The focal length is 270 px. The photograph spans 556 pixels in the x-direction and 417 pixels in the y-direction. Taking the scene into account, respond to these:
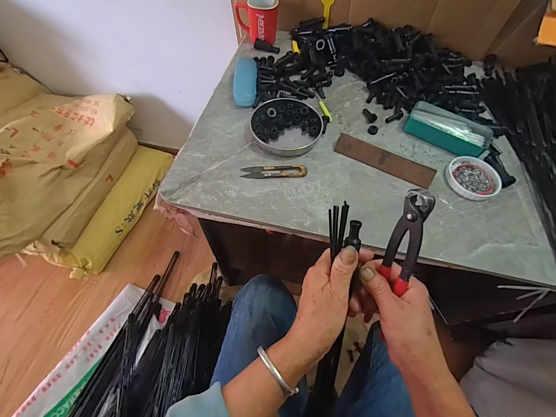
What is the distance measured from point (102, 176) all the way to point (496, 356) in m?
1.58

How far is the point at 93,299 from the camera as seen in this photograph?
111.2cm

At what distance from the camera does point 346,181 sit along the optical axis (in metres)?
0.48

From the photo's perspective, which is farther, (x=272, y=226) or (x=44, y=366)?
(x=44, y=366)

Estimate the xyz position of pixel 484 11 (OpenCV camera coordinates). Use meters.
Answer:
(0.502, -0.478, 0.626)

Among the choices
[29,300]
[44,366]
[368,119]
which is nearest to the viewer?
[368,119]

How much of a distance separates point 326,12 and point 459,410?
847 millimetres

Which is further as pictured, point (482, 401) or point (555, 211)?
point (482, 401)

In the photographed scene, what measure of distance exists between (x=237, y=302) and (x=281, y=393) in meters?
0.30

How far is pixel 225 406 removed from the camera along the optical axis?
0.27m

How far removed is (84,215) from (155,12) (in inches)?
30.35

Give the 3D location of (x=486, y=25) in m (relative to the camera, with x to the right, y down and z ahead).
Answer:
(0.522, -0.460, 0.649)

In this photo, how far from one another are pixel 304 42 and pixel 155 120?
1044 mm

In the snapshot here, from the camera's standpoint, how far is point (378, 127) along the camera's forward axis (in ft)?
1.84

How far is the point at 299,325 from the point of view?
0.29 meters

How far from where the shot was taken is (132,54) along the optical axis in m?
0.99

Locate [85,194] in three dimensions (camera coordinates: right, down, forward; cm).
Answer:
(-72.9, -5.6, 101.0)

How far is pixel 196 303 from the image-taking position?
3.072ft

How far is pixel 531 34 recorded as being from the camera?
24.26 inches

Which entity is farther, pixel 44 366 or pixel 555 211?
pixel 44 366

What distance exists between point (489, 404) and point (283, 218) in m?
0.96

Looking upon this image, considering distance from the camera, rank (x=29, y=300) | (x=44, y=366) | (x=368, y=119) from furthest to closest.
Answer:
(x=29, y=300)
(x=44, y=366)
(x=368, y=119)

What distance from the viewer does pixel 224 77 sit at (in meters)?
0.64
